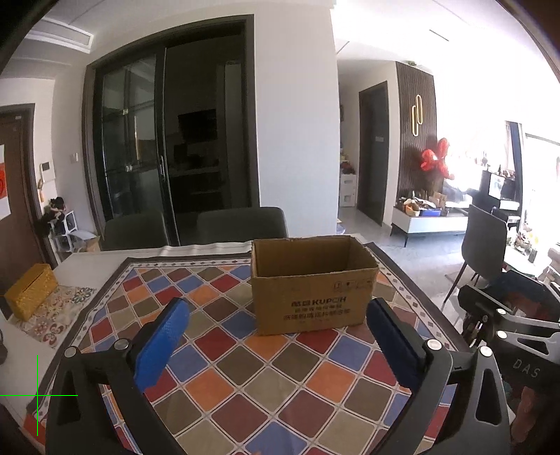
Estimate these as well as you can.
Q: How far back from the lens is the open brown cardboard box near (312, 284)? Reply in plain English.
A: I'd estimate 35.7 centimetres.
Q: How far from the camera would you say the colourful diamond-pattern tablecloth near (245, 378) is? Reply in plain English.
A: About 31.8 centimetres.
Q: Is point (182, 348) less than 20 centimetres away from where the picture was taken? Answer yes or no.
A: no
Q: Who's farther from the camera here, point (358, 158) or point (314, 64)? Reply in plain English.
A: Point (358, 158) lies farther out.
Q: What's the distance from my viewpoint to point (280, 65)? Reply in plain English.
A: I'd say 114.2 centimetres.
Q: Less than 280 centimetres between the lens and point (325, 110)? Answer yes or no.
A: yes
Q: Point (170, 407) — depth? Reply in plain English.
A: Point (170, 407) sits about 24.4 centimetres away.
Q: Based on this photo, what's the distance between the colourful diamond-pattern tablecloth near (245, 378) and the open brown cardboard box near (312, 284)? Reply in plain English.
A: roughly 20.7 centimetres
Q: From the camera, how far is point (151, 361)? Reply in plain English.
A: Depth: 6.8 centimetres.
